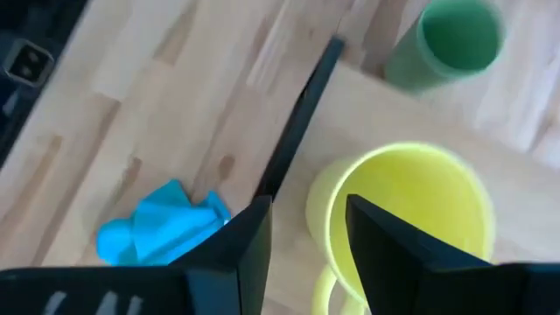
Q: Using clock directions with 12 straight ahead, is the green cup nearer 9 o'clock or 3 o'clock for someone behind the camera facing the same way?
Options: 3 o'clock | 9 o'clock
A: 3 o'clock
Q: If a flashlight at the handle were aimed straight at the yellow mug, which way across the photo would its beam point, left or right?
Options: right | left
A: right
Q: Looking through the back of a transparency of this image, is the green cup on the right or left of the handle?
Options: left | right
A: left
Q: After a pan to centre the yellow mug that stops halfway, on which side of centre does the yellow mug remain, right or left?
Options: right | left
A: right
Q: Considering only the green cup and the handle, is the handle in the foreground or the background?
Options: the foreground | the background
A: the foreground
